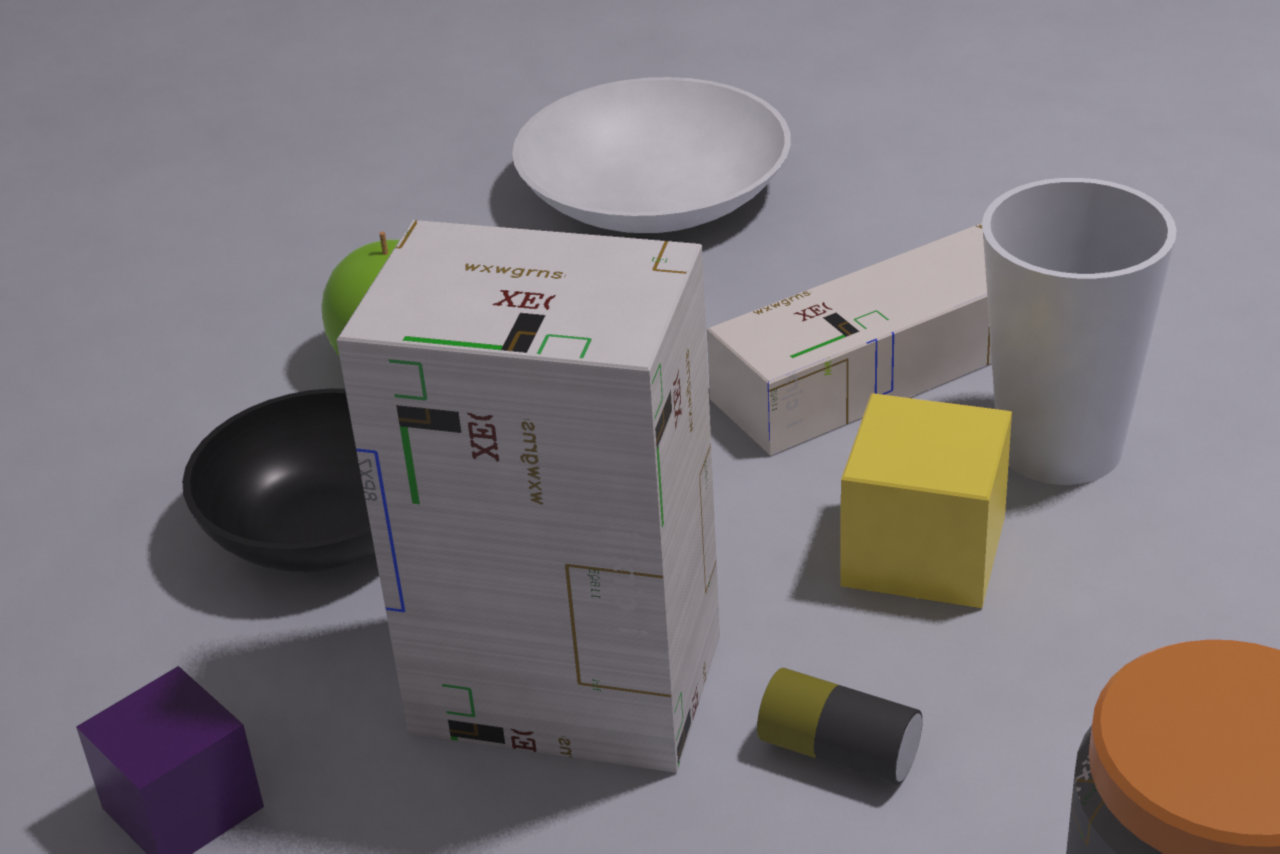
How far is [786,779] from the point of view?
68.1 cm

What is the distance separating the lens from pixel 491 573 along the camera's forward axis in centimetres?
64.9

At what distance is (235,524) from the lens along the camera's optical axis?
792mm

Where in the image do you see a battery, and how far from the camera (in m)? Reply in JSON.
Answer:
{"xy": [840, 725], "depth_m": 0.668}

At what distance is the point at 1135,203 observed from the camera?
769 mm

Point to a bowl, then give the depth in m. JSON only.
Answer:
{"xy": [652, 153], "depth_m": 1.015}

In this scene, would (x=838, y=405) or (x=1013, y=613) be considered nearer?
(x=1013, y=613)

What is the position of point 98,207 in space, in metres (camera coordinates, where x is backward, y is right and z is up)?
(-1.012, -0.271, 0.110)

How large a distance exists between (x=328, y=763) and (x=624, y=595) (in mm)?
134

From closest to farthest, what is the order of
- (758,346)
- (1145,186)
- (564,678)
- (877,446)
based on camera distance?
(564,678) < (877,446) < (758,346) < (1145,186)

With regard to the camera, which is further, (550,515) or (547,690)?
(547,690)

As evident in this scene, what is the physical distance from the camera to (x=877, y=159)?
100.5cm

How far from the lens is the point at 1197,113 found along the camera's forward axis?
3.357 ft

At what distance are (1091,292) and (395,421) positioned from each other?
0.266 meters

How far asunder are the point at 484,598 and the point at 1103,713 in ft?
0.706

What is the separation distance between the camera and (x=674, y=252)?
0.632 metres

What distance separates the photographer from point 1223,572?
2.460 feet

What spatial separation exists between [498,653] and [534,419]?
0.337 ft

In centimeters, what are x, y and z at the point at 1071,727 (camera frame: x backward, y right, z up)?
(-69.2, 14.8, -10.3)
